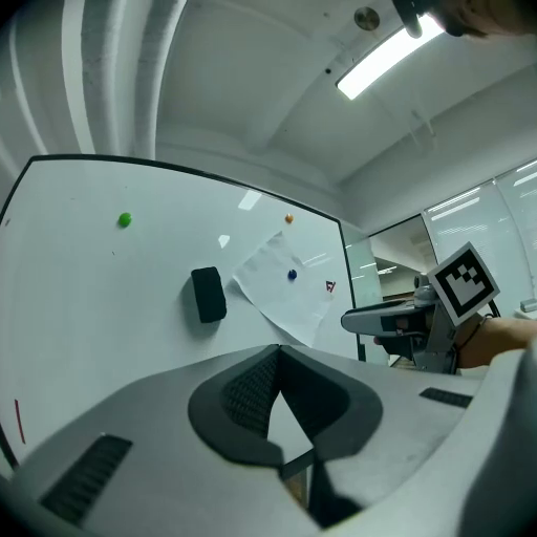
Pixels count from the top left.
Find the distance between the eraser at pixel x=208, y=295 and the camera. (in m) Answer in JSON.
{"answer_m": 0.302}
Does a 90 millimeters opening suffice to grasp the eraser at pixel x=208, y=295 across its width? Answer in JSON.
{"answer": true}
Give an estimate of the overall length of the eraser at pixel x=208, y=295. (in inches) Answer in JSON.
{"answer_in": 4.4}
